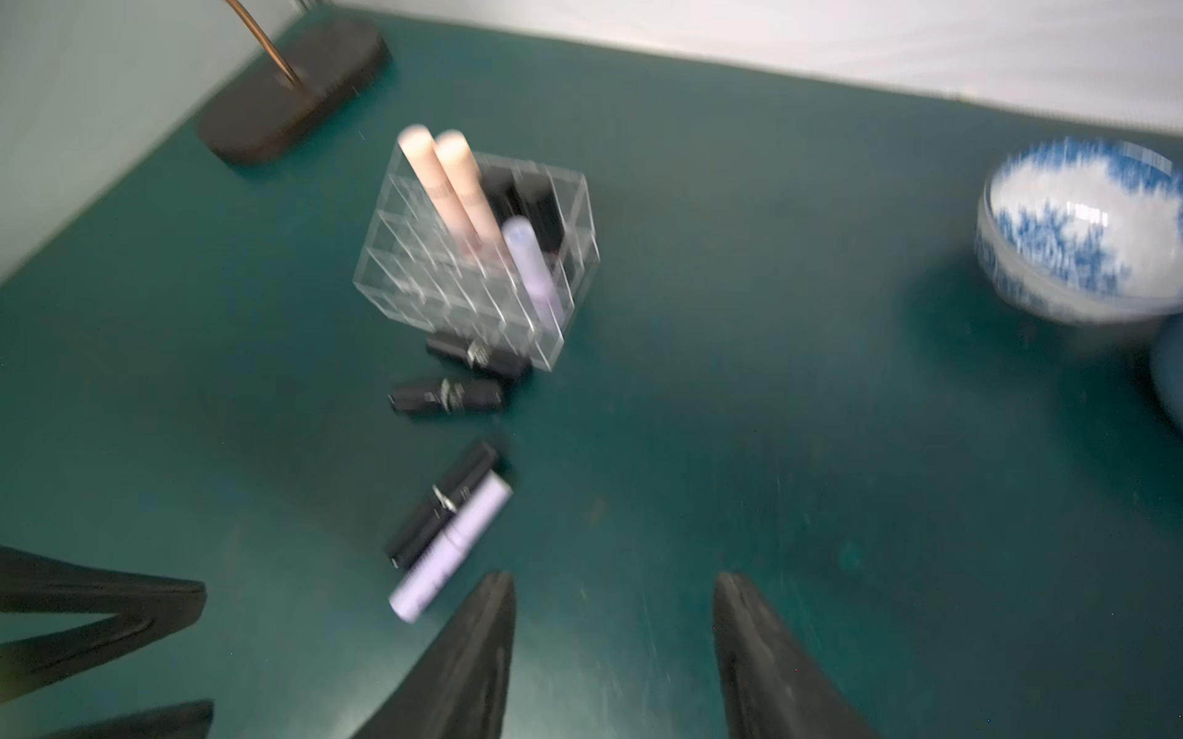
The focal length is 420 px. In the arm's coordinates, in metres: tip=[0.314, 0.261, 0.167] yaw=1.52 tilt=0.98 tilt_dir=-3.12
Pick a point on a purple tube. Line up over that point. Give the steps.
Purple tube: at (413, 596)
Spot straight below the gripper: (635, 606)
Error right in the image ≈ -0.125 m
Error up in the image ≈ 0.004 m
Image right, in the arm's axes = (cos(yaw), sin(yaw)) = (cos(1.52), sin(1.52)) = (0.051, 0.999)
Image up, in the arm's axes = (-sin(yaw), cos(yaw)) = (-0.999, 0.051)
Move = error right × image right + error up × image up = -0.125 × (0.051, 0.999) + 0.004 × (-0.999, 0.051) = (-0.010, -0.125) m
New position = tip + move = (0.314, 0.261) + (-0.010, -0.125) = (0.304, 0.136) m
Length of the move = √((-0.010)² + (-0.125)²) = 0.125 m
Lined up already (within 0.02 m)? 0.125 ≥ 0.02, so no
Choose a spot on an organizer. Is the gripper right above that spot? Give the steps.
Organizer: at (441, 286)
Spot straight below the gripper: (635, 606)
Error right in the image ≈ -0.150 m
Error up in the image ≈ 0.210 m
Image right, in the arm's axes = (cos(yaw), sin(yaw)) = (cos(1.52), sin(1.52)) = (0.051, 0.999)
Image up, in the arm's axes = (-sin(yaw), cos(yaw)) = (-0.999, 0.051)
Move = error right × image right + error up × image up = -0.150 × (0.051, 0.999) + 0.210 × (-0.999, 0.051) = (-0.217, -0.139) m
New position = tip + move = (0.314, 0.261) + (-0.217, -0.139) = (0.097, 0.122) m
Length of the move = √((-0.217)² + (-0.139)²) = 0.258 m
Lined up (within 0.02 m)? 0.258 ≥ 0.02, so no
